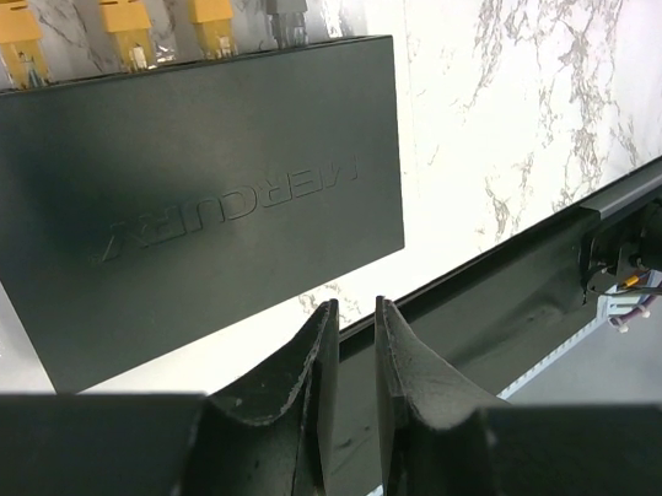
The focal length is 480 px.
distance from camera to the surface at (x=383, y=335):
0.122 meters.
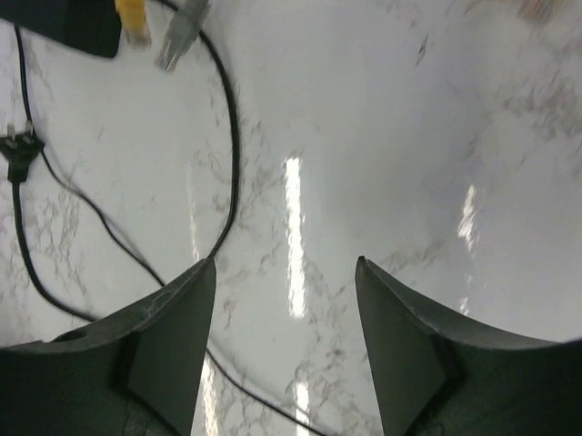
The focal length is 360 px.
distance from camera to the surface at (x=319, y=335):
0.227 meters.
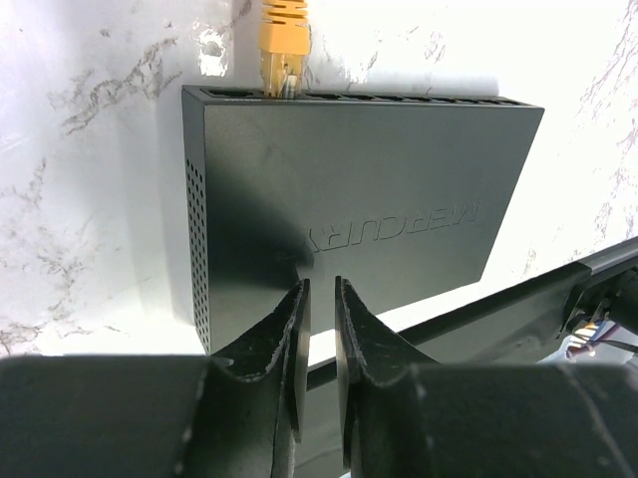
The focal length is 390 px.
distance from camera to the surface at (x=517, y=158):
0.189 meters.
